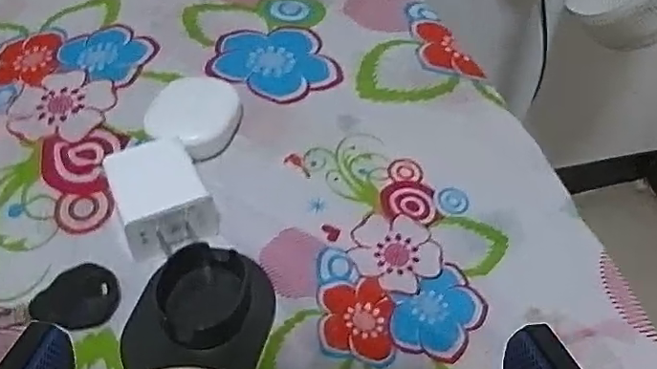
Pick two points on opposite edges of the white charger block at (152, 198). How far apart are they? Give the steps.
Real size ≈ 3.8 cm
Opposite edges: (115, 212), (201, 181)
Size in the image = √((201 - 115)² + (212 - 181)²) = 91 px
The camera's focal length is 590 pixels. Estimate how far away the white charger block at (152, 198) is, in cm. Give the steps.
Distance from the camera = focal length · real size / size in the image = 590 · 3.8 / 91 = 24.6 cm
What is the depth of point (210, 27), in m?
0.384
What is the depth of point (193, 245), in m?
0.229
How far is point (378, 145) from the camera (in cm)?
29.7
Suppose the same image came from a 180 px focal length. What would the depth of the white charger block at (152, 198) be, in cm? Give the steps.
Distance from the camera = focal length · real size / size in the image = 180 · 3.8 / 91 = 7.5 cm
